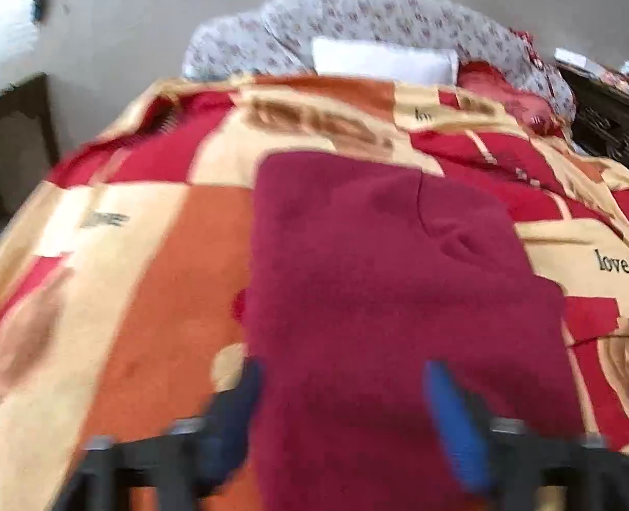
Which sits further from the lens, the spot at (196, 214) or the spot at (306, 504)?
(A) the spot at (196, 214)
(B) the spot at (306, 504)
(A)
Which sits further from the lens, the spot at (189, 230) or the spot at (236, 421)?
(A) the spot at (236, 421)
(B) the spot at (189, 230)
(B)
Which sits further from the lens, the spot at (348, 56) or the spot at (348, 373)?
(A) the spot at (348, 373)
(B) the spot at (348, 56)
(B)
